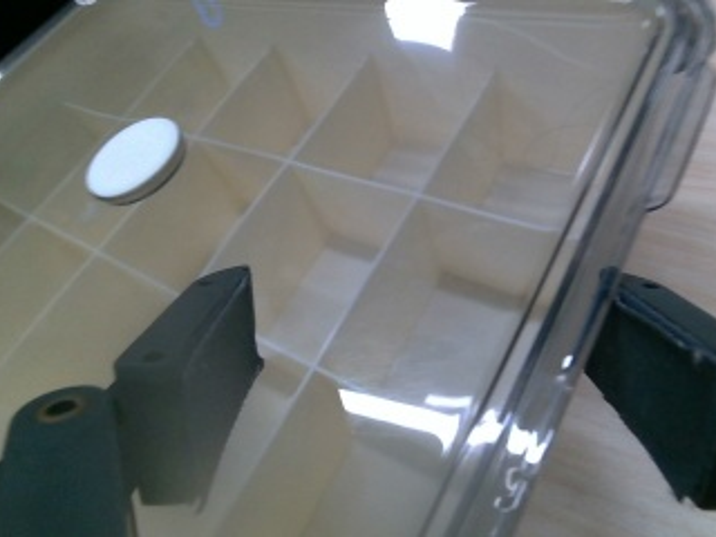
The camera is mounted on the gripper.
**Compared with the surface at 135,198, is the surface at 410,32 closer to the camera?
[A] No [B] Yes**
A

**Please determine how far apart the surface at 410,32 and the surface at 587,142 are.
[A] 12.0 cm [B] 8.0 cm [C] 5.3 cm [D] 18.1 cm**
B

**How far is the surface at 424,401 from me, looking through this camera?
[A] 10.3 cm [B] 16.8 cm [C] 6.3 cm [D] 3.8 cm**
B

